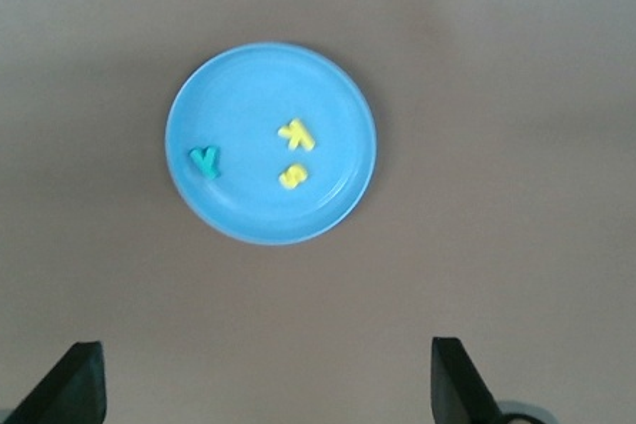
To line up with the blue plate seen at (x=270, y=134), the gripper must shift left.
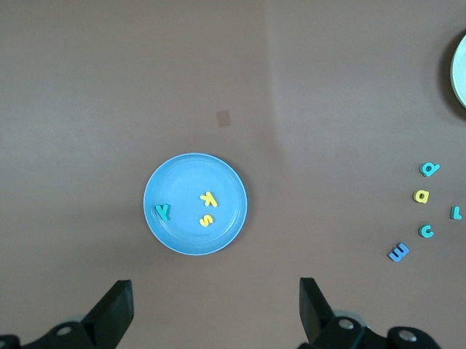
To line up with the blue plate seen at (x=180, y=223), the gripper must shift left.
